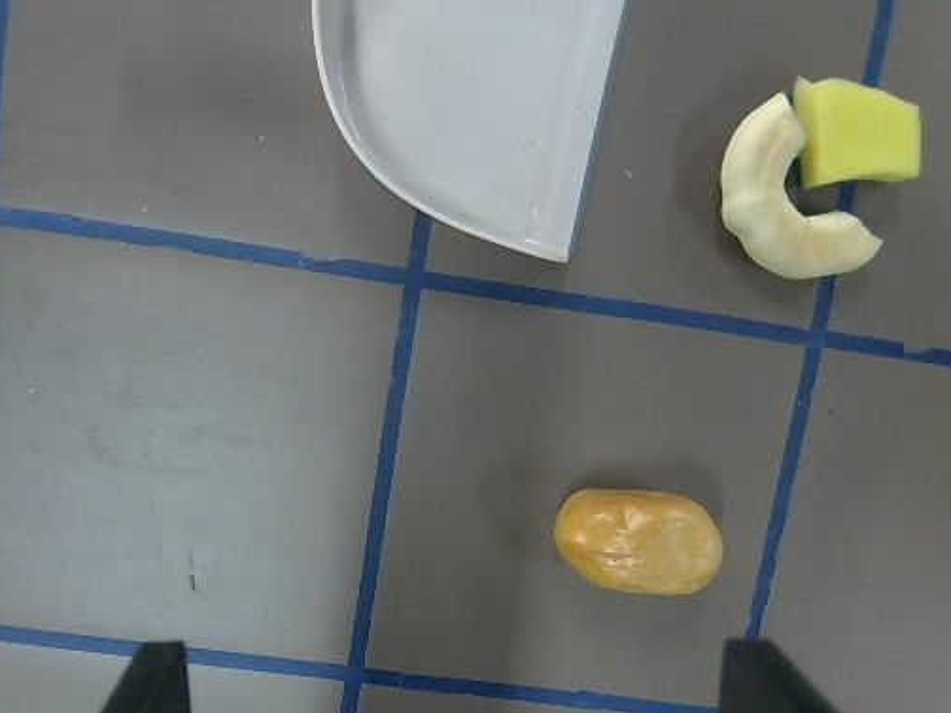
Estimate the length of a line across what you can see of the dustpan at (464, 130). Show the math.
Actual size ≈ 13.9 cm
Edge pixels: (341, 130), (594, 130)
Size in pixels = 594 − 341 = 253 px
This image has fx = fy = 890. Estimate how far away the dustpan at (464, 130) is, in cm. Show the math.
Distance = focal length × actual size ÷ size in pixels = 890 × 13.9 ÷ 253 = 48.9 cm
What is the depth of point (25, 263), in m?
0.485
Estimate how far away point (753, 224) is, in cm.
47.7
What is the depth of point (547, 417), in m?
0.512
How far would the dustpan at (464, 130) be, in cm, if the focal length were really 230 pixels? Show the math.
Distance = focal length × actual size ÷ size in pixels = 230 × 13.9 ÷ 253 = 12.6 cm
